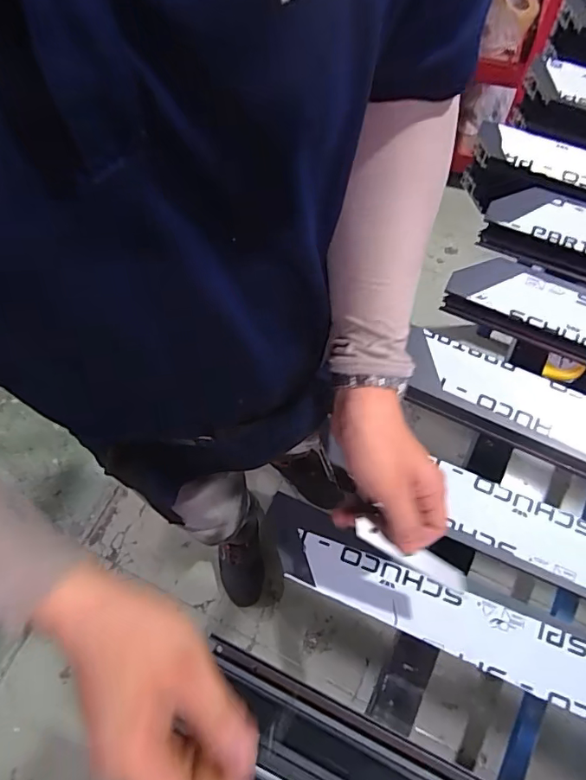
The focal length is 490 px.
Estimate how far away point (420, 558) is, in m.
0.383
